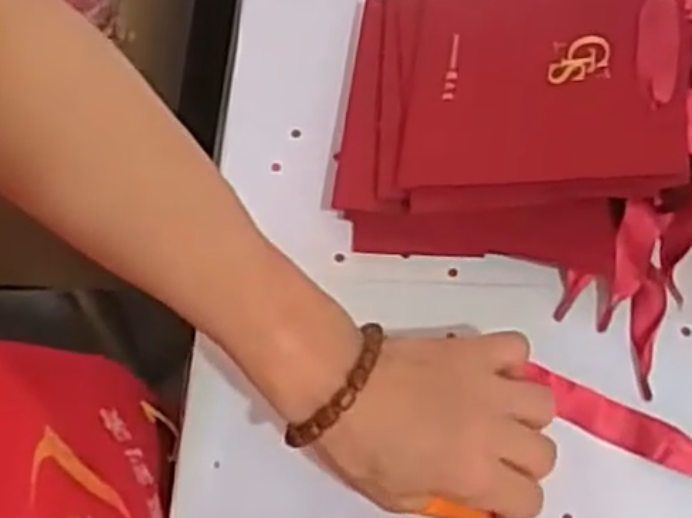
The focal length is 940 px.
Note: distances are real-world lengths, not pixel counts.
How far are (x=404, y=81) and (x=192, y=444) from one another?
0.711 feet

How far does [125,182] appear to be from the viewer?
35.0cm

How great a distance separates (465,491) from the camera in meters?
0.385

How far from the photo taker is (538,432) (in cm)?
41.0

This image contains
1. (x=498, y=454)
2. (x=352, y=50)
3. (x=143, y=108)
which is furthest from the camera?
(x=352, y=50)

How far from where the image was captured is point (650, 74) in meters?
0.441

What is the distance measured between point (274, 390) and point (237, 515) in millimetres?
90

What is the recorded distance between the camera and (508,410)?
1.332ft

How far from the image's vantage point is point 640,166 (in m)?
0.421

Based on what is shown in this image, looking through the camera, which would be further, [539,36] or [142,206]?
[539,36]

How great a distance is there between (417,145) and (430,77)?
0.147 ft

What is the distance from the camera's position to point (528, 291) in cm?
48.9

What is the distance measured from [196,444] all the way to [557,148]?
0.223 metres

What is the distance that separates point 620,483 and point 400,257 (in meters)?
0.156

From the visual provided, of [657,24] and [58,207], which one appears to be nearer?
[58,207]

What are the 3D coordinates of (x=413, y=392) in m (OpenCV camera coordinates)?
(0.028, 0.055, 0.390)

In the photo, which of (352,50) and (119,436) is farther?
(352,50)

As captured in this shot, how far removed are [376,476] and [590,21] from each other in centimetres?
25.0

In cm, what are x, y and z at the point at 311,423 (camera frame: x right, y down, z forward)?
(-1.4, 6.6, 38.5)

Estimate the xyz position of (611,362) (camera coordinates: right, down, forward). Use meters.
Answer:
(0.136, 0.053, 0.478)

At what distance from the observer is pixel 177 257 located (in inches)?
14.16

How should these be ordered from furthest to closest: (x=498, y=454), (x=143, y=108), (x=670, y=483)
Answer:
(x=670, y=483)
(x=498, y=454)
(x=143, y=108)

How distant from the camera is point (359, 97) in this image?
20.43 inches
